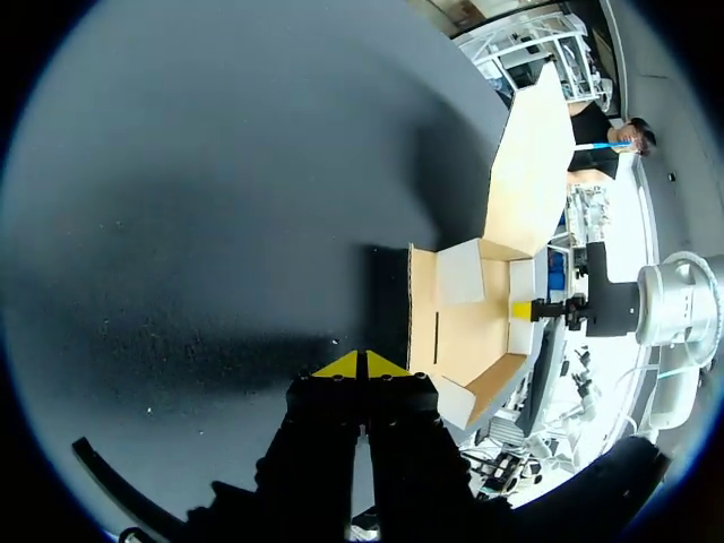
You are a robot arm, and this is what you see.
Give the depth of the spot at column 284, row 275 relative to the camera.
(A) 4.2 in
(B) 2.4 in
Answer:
A
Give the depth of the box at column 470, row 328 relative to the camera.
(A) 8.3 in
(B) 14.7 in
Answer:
A
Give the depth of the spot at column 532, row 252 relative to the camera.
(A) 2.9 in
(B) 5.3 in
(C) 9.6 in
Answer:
C
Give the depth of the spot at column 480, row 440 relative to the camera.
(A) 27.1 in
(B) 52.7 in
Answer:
B
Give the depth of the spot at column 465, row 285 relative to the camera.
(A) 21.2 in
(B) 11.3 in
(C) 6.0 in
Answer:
C
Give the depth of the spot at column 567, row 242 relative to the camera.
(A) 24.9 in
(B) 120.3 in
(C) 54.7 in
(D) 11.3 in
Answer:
B
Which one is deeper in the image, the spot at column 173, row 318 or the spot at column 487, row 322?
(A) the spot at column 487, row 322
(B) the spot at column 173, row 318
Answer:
A
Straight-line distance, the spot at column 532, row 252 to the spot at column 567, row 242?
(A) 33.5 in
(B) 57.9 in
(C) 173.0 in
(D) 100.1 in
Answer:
C
